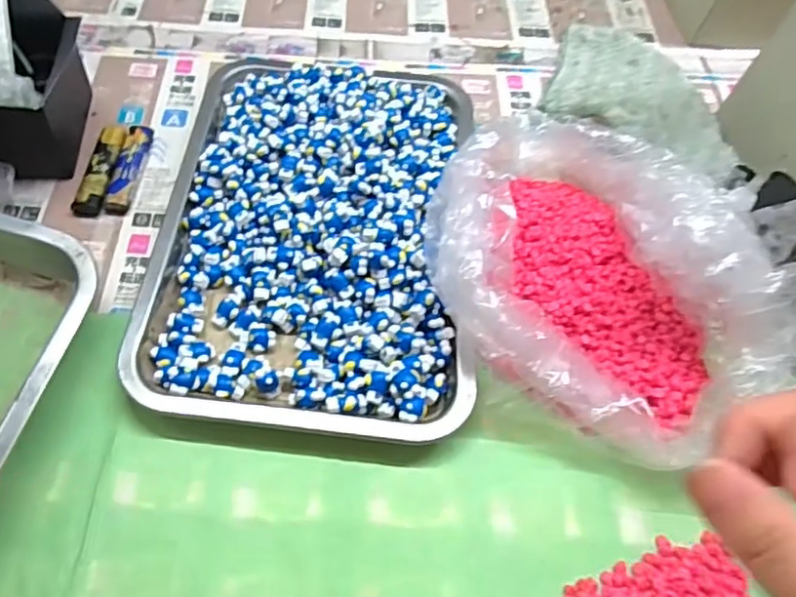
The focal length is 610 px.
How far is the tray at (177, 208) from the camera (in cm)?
42.3
